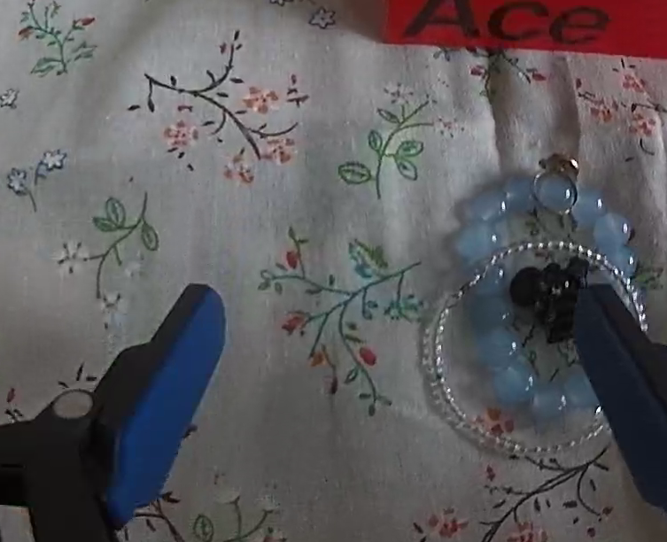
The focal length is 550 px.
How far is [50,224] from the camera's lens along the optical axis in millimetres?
157

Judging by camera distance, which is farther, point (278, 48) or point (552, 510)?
point (278, 48)

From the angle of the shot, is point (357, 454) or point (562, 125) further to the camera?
point (562, 125)

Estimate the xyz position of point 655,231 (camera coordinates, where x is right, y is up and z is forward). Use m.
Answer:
(0.103, 0.009, 0.154)

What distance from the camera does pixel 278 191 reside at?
6.44 inches

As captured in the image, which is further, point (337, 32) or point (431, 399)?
point (337, 32)

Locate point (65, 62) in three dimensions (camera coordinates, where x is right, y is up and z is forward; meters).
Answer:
(-0.102, 0.071, 0.175)

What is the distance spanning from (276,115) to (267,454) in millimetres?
104

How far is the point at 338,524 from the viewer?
135 millimetres

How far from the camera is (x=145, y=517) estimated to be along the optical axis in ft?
0.44

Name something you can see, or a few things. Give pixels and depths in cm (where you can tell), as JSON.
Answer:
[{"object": "red box", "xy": [596, 10], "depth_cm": 15.1}, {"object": "blue bead bracelet", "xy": [539, 293]}]

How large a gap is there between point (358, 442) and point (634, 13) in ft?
0.54

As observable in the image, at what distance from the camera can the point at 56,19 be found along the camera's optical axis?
18.1cm

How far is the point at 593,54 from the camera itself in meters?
0.18

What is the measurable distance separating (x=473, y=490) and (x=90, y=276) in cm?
12.4

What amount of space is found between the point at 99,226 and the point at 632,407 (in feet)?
0.48

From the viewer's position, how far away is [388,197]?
164mm

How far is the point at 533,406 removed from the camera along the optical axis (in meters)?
0.15
